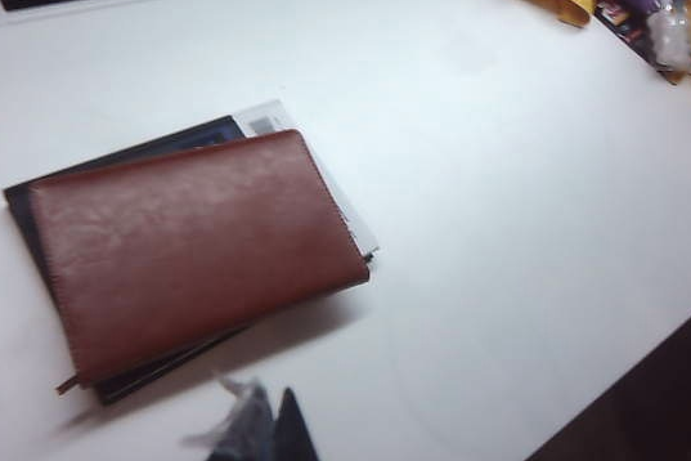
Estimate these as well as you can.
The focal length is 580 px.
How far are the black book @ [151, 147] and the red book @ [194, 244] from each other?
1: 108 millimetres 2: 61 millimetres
1
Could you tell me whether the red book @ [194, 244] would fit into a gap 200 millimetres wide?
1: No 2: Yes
2
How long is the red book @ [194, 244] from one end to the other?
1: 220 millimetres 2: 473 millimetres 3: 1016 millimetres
1
